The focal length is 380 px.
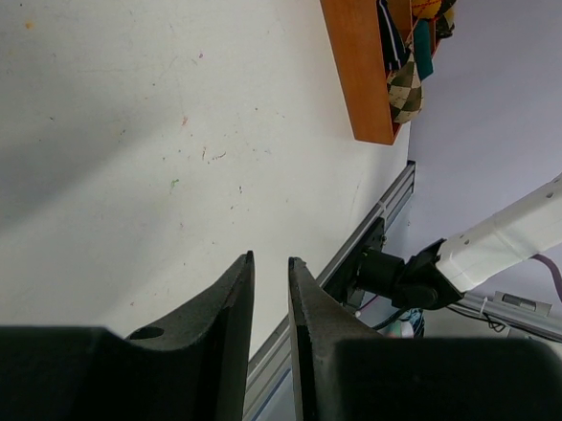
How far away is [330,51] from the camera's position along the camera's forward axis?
1.206ft

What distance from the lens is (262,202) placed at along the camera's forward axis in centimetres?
32.8

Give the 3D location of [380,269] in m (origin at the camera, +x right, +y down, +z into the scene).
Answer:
(0.141, 0.083, 0.526)

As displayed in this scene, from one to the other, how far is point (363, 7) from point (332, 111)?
0.11 meters

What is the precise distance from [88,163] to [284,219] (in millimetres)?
207

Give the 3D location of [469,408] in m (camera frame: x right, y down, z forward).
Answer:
(0.015, 0.016, 0.029)

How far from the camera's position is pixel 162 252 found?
24.3cm

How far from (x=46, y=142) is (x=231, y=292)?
127 millimetres

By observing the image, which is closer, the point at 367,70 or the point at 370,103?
the point at 367,70

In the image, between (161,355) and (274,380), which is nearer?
(161,355)

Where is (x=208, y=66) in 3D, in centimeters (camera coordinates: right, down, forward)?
(-4.6, -9.2, 24.0)

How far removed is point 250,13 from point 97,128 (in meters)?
0.14

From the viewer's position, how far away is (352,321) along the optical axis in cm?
8.2

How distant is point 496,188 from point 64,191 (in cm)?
70.4

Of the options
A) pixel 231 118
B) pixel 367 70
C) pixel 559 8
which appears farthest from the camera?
pixel 559 8

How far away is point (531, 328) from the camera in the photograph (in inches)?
28.98

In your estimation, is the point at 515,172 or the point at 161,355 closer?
the point at 161,355

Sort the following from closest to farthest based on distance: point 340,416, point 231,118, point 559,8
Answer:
point 340,416 < point 231,118 < point 559,8

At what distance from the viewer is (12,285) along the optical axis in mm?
171

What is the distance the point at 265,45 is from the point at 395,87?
181 millimetres

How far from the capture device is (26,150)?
0.16 m

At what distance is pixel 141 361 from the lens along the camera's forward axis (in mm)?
42

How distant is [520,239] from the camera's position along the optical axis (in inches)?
15.73
